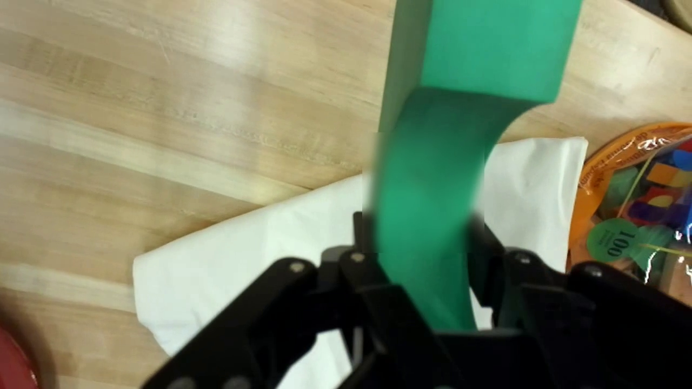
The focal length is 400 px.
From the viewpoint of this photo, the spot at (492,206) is 35.7 cm away.
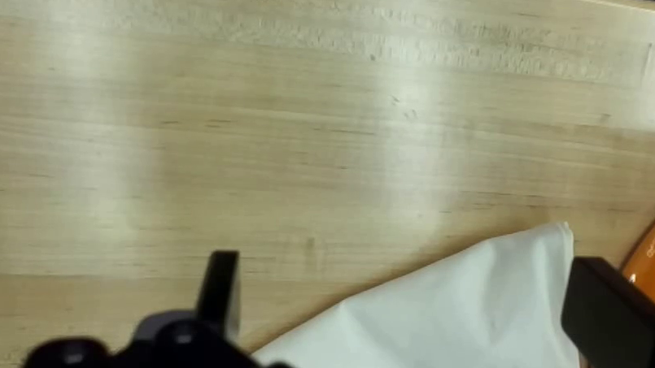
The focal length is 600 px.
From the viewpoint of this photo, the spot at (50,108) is 29.8 cm away.
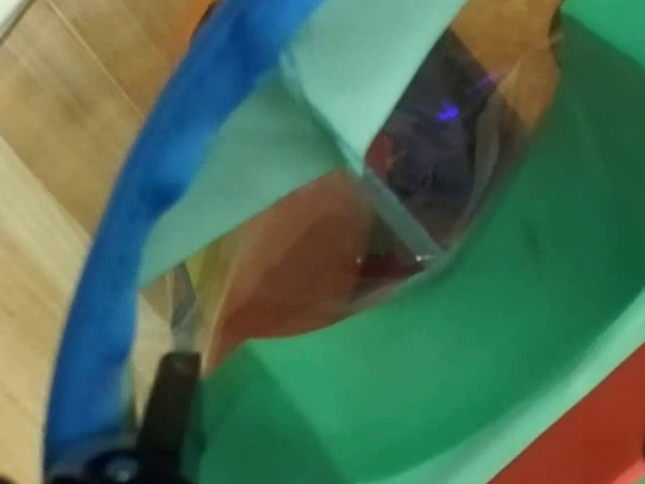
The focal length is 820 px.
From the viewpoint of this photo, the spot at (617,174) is 15.7 cm away.
